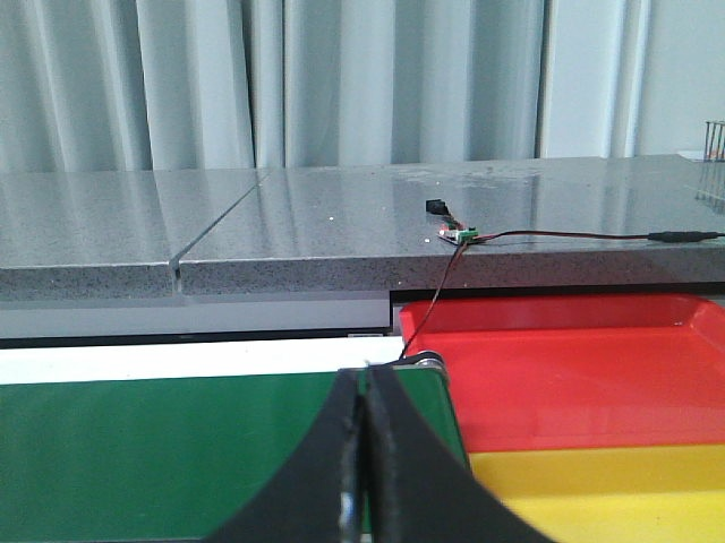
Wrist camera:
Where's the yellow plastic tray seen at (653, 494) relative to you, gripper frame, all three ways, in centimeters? right: 18.8, then down: 20.3, then forward: 19.4
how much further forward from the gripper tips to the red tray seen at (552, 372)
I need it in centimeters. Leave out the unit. 35.3
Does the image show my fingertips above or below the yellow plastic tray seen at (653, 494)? above
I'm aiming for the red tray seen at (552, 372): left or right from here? right
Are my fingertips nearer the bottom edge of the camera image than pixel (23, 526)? no
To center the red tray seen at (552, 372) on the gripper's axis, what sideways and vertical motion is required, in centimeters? right: 17.4, then down: 21.1
